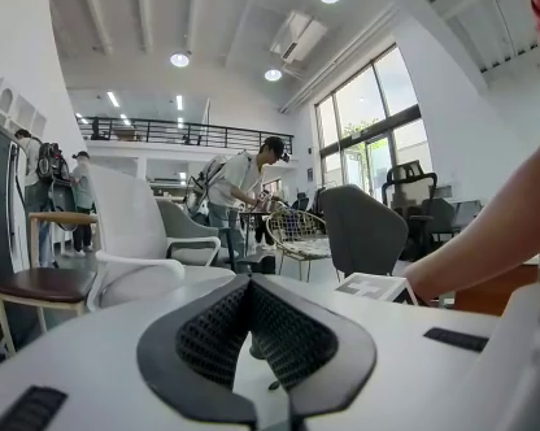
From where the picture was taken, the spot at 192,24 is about 130.0 inches away.
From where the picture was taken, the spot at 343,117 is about 192.5 inches away.
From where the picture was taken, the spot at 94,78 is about 140.3 inches away.
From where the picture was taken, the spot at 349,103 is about 179.9 inches away.
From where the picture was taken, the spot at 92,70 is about 136.5 inches away.
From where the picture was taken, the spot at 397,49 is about 115.2 inches away.
